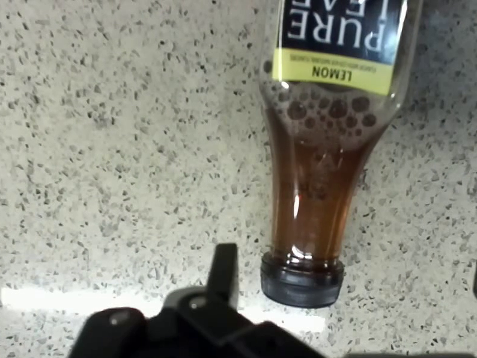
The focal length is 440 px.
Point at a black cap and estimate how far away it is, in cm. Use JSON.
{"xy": [297, 287], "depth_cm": 19.8}
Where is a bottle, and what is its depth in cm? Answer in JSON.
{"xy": [340, 43], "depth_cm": 17.5}
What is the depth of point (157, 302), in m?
0.256
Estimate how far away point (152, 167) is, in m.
0.244
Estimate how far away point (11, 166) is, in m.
0.240
